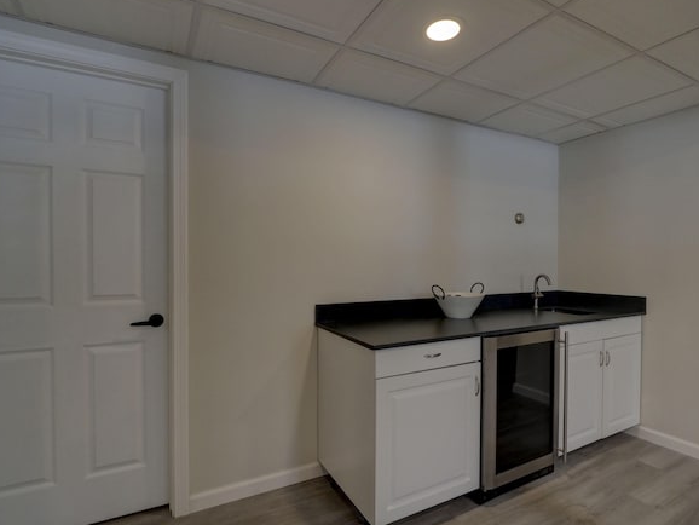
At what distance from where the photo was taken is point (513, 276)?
10.0ft

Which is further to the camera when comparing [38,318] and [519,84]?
[519,84]

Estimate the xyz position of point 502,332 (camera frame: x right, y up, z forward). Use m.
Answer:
(0.82, -0.37, 2.00)

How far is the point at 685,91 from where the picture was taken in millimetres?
2287

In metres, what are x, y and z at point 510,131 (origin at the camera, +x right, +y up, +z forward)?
(1.29, 1.04, 3.01)

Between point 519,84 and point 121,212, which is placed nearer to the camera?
point 121,212

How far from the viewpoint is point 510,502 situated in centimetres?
197

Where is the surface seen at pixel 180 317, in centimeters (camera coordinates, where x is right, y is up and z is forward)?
(-84, -28, 190)

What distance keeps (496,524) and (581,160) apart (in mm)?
2800

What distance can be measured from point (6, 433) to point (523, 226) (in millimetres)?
3476

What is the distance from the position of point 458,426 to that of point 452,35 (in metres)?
1.89

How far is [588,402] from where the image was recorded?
7.92ft

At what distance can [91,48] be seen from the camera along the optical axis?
1769 millimetres

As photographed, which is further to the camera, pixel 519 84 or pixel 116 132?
pixel 519 84

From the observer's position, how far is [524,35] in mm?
1773

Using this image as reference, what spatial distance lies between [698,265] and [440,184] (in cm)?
176

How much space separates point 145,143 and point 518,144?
271cm

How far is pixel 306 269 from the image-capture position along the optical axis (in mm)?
2228

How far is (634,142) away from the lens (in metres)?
2.81

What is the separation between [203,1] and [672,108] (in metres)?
2.92

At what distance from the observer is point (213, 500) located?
1.95 metres
